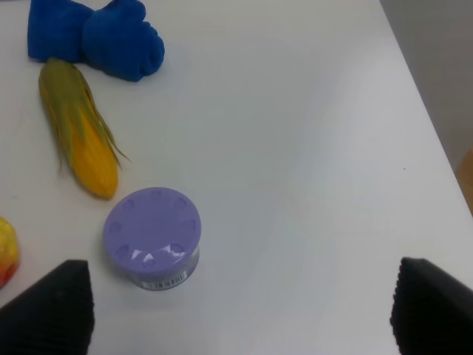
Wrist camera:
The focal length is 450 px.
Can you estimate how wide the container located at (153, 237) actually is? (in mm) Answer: 75
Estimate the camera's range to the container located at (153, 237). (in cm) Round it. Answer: 36
